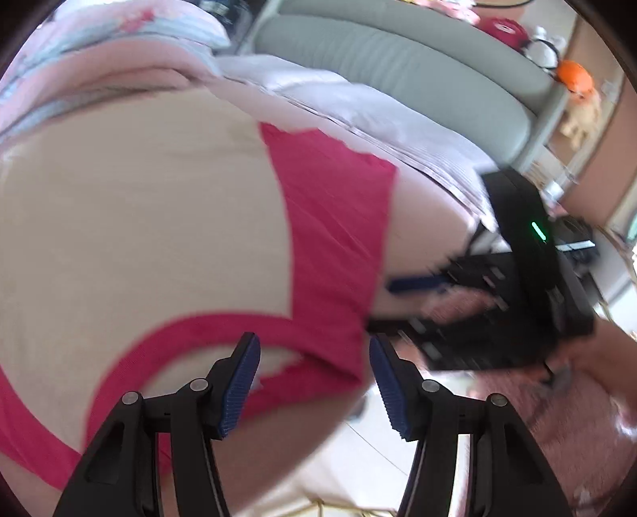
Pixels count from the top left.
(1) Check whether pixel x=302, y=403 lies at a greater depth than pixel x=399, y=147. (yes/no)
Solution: no
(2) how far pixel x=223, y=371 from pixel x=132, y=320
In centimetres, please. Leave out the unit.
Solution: 8.4
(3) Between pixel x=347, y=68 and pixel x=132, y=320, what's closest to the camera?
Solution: pixel x=132, y=320
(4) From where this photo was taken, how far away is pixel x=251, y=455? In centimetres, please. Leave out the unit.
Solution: 9.3
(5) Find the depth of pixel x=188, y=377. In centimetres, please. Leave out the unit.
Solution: 10.8
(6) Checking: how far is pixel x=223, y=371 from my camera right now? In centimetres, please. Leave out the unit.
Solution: 7.8
